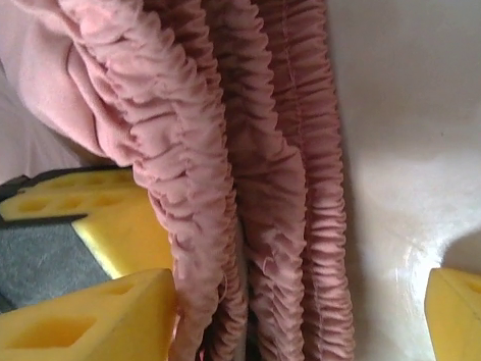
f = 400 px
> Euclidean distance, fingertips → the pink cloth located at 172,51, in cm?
Estimated at 6.0 cm.
